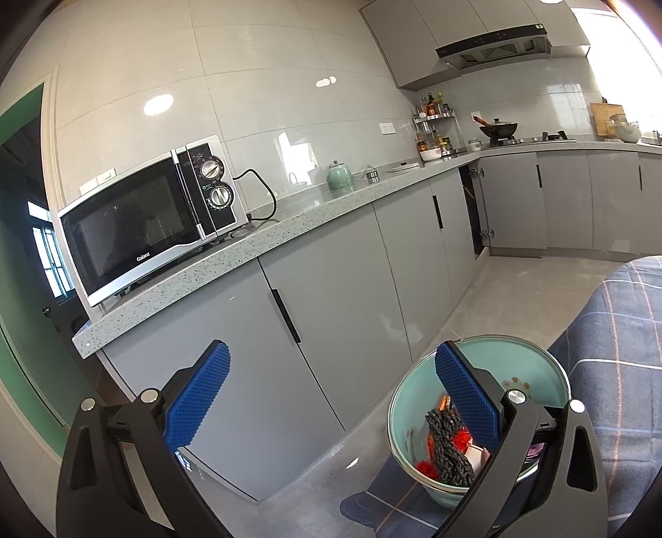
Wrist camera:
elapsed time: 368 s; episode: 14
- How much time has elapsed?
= 368 s
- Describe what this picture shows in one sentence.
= A gripper with two fingers is in a kitchen with grey cabinets, a microwave on a speckled counter, a wok by the far wall, and a pale green bucket-like container holding assorted items beside a blue checked cloth.
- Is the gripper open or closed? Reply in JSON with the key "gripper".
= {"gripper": "open"}
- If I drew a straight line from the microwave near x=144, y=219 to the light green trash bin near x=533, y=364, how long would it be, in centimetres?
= 79.1
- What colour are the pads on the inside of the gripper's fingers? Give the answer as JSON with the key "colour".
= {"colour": "blue"}
